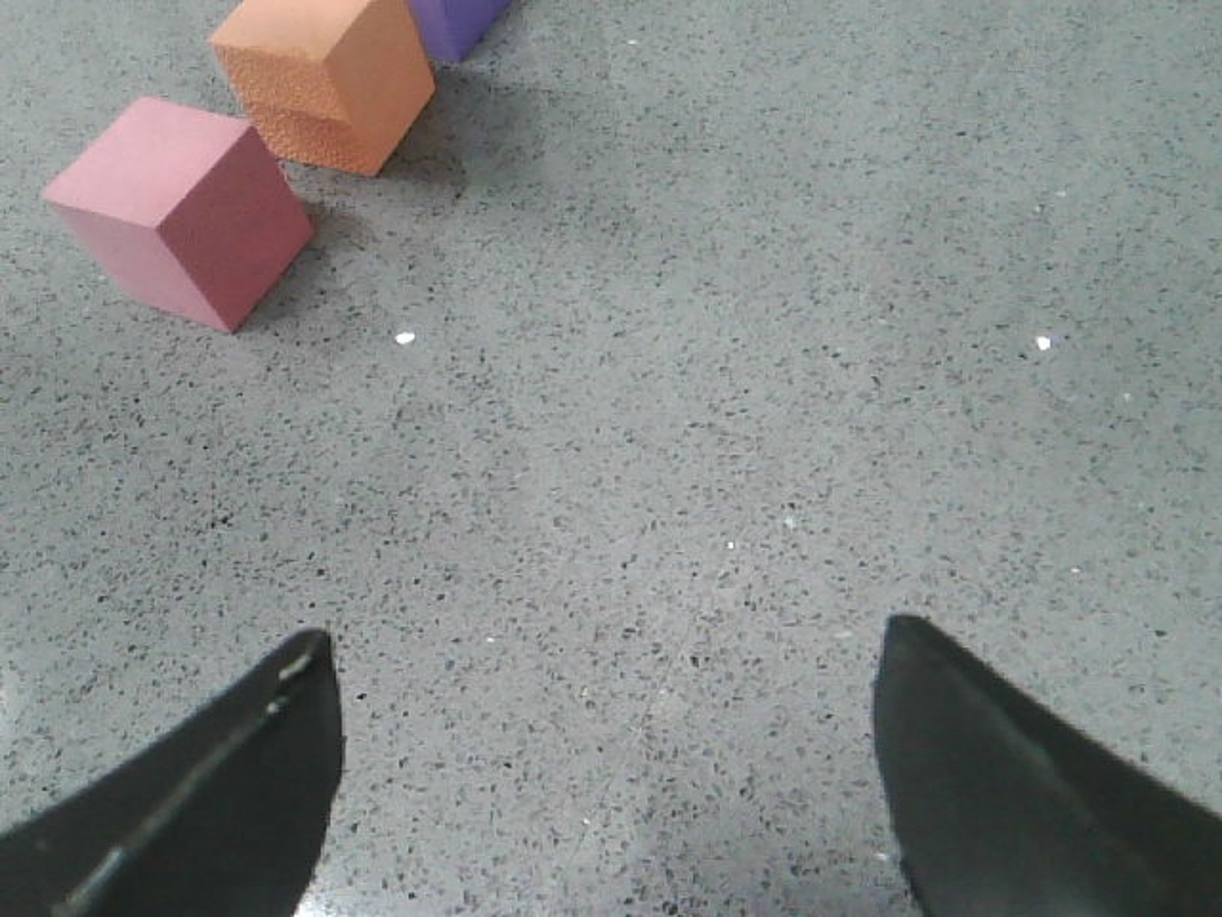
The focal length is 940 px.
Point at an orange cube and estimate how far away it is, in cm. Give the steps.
Position in the image: (331, 79)
Edge pixels: (233, 87), (434, 87)
Size in the image = 434 − 233 = 201 px
Actual size ≈ 8.7 cm
Depth = focal length × actual size ÷ size in the image = 940 × 8.7 ÷ 201 = 40.7 cm
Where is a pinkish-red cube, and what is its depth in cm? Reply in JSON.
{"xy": [180, 213], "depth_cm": 34.2}
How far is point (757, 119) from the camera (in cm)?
41.1
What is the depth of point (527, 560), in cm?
31.0
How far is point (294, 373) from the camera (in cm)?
36.7
